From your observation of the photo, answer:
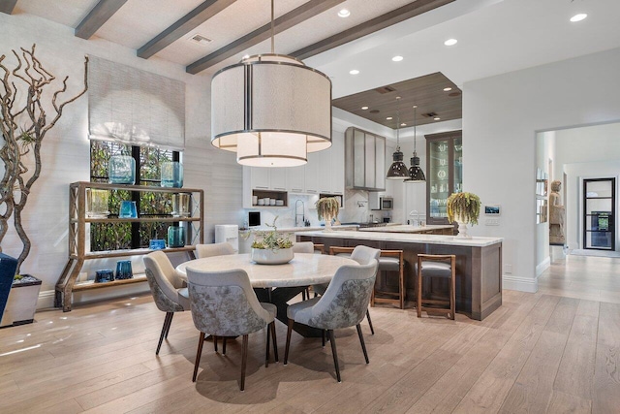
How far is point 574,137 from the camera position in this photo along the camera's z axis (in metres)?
9.30

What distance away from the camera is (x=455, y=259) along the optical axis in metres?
4.06

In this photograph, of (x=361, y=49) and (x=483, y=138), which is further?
(x=483, y=138)

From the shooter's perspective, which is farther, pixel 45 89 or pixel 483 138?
pixel 483 138

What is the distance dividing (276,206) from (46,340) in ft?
13.4

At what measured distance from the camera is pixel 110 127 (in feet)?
15.4

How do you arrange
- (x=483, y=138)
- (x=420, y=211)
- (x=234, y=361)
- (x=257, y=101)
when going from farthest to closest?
(x=420, y=211), (x=483, y=138), (x=234, y=361), (x=257, y=101)

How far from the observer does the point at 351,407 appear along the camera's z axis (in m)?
2.13

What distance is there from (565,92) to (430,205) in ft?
14.9

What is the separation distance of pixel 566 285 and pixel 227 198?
5399mm

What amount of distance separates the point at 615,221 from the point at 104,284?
1167cm

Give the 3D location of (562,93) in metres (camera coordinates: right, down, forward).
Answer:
(3.33, -1.50, 4.80)

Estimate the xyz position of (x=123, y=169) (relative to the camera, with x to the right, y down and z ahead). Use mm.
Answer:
(-2365, -479, 4609)

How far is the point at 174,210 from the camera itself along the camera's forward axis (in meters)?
5.27

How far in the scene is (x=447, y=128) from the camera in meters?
8.88

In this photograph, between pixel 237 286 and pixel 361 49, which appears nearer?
pixel 237 286

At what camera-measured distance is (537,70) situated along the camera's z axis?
500 centimetres

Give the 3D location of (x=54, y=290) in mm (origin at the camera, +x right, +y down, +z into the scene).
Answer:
(-3042, 993, 4332)

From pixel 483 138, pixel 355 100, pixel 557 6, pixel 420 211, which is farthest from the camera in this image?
pixel 420 211

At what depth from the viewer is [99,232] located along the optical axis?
4.83 meters

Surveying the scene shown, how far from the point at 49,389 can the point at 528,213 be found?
560 centimetres

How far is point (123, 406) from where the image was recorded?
84.3 inches

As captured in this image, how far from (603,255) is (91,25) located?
1133 cm
